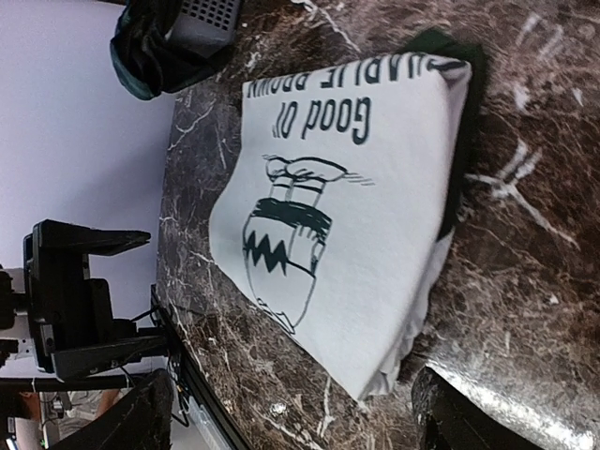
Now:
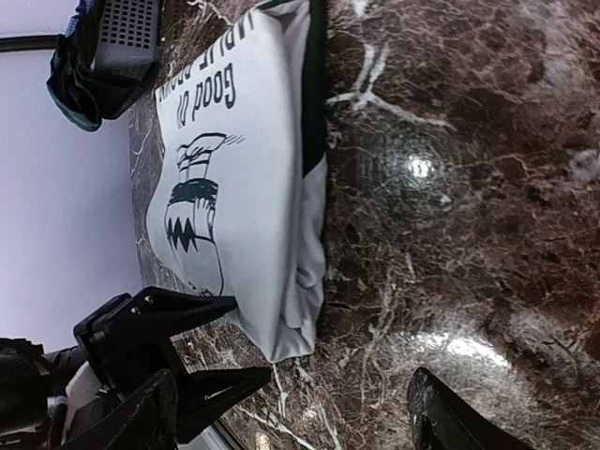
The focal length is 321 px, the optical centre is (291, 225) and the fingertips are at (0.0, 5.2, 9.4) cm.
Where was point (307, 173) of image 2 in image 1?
[438, 241]
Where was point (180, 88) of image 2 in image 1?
[285, 95]
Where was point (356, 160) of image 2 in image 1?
[483, 241]
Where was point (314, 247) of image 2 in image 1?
[422, 306]
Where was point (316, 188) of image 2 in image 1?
[441, 256]
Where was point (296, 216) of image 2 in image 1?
[422, 281]
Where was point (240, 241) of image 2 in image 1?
[352, 286]
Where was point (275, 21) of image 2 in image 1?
[445, 84]
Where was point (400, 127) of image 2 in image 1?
[534, 229]
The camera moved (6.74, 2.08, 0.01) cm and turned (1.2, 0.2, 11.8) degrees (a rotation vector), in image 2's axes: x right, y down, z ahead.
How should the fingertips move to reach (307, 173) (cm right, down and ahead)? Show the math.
Same point in image 1: (438, 241)
Lens distortion: too large to triangulate
Depth ≈ 15.2 cm
Right of the camera = (x - centre x) · depth / focal length = (307 - 291) · 15.2 / 321 = 0.8 cm
Down from the camera = (y - centre y) · depth / focal length = (173 - 225) · 15.2 / 321 = -2.5 cm
Offset = (right, down, depth) - fingertips = (0.8, -2.5, 15.2) - (0.0, 5.2, 9.4) = (0.8, -7.7, 5.8) cm
If I closed now, would that point be between the fingertips? no
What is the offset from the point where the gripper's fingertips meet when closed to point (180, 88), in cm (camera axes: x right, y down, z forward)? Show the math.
Same point in image 1: (285, 95)
Lens distortion: too large to triangulate
Depth ≈ 24.4 cm
Right of the camera ≈ -9.4 cm
Down from the camera ≈ -11.6 cm
Offset = (right, down, depth) - fingertips = (-9.4, -11.6, 24.4) - (0.0, 5.2, 9.4) = (-9.4, -16.8, 15.0) cm
If I closed now, would that point be between the fingertips? no
